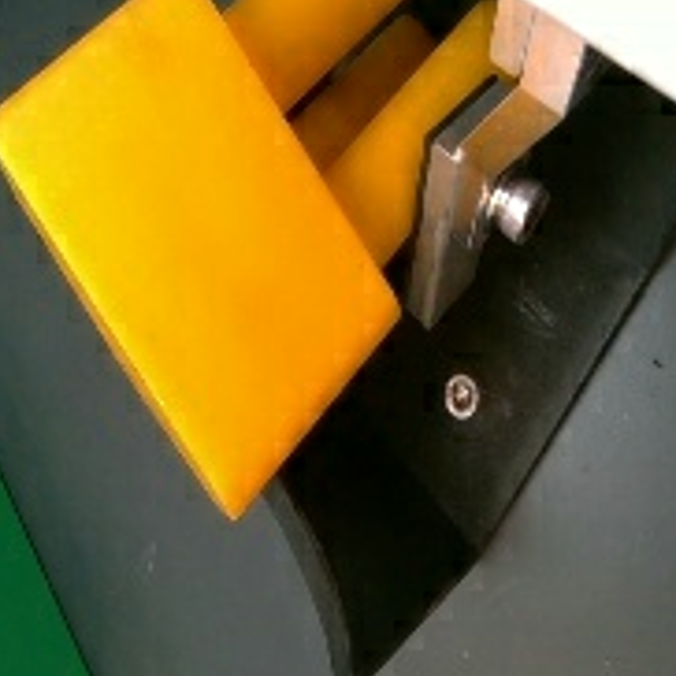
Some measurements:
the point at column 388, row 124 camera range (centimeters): 12.2
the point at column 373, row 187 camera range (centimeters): 11.9
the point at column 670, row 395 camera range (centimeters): 14.4
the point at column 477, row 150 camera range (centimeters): 10.8
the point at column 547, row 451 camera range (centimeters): 15.9
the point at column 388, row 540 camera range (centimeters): 14.1
